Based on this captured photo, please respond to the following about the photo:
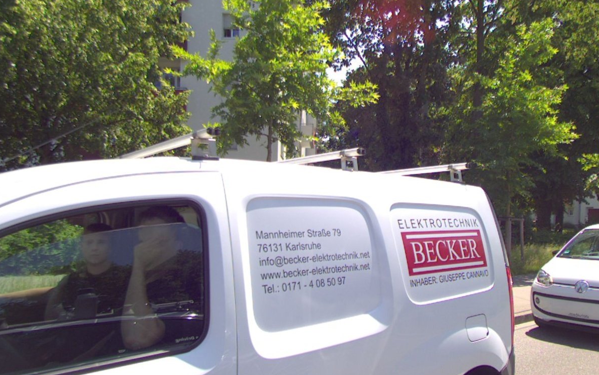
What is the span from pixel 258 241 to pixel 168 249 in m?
0.37

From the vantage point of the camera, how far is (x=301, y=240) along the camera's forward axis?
7.17 feet

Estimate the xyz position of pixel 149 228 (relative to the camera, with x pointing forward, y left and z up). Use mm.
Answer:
(2068, 612, -166)

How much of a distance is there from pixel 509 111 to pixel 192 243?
12510 millimetres

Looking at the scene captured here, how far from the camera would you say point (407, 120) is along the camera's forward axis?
52.4 ft

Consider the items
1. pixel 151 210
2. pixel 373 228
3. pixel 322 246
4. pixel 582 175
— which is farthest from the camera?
pixel 582 175

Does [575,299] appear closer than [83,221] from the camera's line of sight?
No

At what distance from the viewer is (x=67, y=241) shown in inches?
65.3

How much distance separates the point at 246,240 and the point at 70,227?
0.63 metres

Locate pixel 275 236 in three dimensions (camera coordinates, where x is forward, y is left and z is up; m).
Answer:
(2.12, 0.10, -0.20)

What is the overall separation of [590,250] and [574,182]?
18.5 m

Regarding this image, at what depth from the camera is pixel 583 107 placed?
2326cm

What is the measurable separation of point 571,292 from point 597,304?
1.14 ft

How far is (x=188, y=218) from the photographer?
2.09 metres

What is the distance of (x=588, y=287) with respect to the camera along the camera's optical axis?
6.05 m

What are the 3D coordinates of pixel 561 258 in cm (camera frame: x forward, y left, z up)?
(683, -369, -97)

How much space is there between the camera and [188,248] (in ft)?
6.61

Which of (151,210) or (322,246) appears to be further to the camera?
(322,246)

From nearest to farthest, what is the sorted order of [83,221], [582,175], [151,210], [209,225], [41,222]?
[41,222] < [83,221] < [209,225] < [151,210] < [582,175]

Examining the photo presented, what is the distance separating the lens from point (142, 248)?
5.95ft

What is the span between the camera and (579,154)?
24.1m

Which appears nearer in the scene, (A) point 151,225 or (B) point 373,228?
(A) point 151,225

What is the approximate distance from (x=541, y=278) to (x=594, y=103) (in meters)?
24.8
